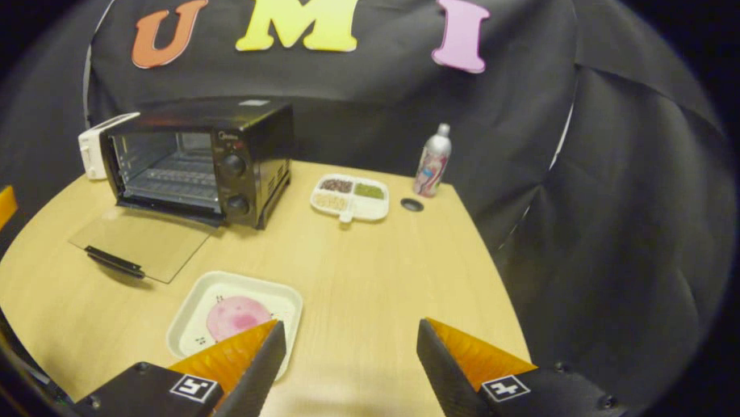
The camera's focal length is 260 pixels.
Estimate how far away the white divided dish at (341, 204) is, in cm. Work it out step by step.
Actual span ≈ 16.2 cm
Edge pixels: (312, 192), (388, 207)
Apparent span = √((388 − 312)² + (207 − 192)²) = 77 px
Depth = focal length × actual span ÷ apparent span = 260 × 16.2 ÷ 77 = 54.7 cm
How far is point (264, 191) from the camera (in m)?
0.407
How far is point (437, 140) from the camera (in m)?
0.520
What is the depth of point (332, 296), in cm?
34.0
